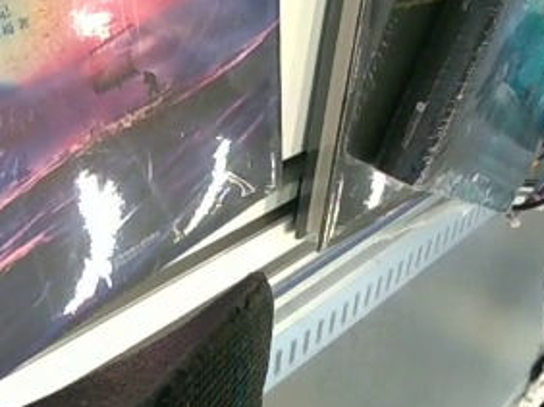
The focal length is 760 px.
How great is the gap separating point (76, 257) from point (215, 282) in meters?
0.101

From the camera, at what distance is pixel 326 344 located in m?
0.438

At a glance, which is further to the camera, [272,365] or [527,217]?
[527,217]

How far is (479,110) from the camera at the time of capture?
1.122 feet

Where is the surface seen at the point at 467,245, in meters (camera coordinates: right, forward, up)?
(0.145, 0.549, -0.032)

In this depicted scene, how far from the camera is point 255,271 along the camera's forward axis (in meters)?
0.349

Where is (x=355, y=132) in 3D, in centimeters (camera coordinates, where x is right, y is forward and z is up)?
(3.6, 32.5, 3.1)

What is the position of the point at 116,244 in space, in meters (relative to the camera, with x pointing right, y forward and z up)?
(-0.047, 0.247, -0.012)

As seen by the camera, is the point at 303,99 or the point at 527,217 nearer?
the point at 303,99

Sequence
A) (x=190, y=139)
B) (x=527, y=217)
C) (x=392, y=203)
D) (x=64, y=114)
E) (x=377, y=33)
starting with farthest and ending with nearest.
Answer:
(x=527, y=217), (x=392, y=203), (x=377, y=33), (x=190, y=139), (x=64, y=114)

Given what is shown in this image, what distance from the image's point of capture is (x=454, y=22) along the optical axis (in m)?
0.322

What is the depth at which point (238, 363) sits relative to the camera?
0.397 ft

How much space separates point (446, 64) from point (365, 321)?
196 millimetres

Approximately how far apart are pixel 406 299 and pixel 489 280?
159 mm

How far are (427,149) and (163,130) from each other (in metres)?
0.135

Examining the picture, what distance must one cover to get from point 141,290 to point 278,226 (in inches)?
2.93

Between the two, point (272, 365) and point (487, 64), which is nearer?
point (487, 64)

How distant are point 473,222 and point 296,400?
0.618 feet

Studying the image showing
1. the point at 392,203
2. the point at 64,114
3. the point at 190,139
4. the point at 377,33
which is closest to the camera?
the point at 64,114

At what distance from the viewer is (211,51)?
9.41 inches

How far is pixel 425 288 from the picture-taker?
1.702 feet

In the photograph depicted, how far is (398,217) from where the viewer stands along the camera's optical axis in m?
0.431

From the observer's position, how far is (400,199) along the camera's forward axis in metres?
0.394
